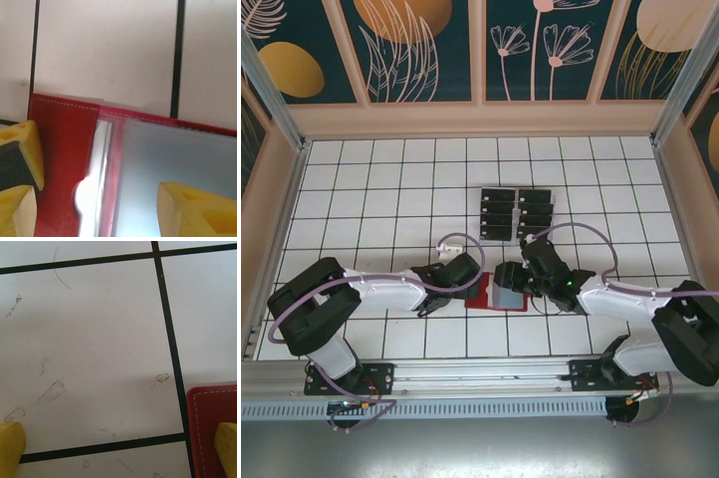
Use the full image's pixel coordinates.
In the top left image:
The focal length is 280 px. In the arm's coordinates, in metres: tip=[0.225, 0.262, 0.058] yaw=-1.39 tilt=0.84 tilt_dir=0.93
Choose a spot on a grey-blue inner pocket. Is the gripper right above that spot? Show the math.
Grey-blue inner pocket: at (200, 157)
Going straight down, the gripper lands at: (154, 178)
Error right in the picture ~ 0.021 m
Error up in the picture ~ 0.011 m
Picture right, in the arm's axes = (cos(yaw), sin(yaw)) = (cos(-1.39), sin(-1.39)) = (0.180, -0.984)
Picture up, in the arm's axes = (-sin(yaw), cos(yaw)) = (0.984, 0.180)
Move = error right * picture right + error up * picture up = 0.021 * (0.180, -0.984) + 0.011 * (0.984, 0.180) = (0.015, -0.019) m
Target = tip + move = (0.225, 0.262) + (0.015, -0.019) = (0.240, 0.243) m
Length of the move = sqrt(0.015**2 + (-0.019)**2) = 0.024 m
Lined up (within 0.02 m)? 0.024 >= 0.02, so no
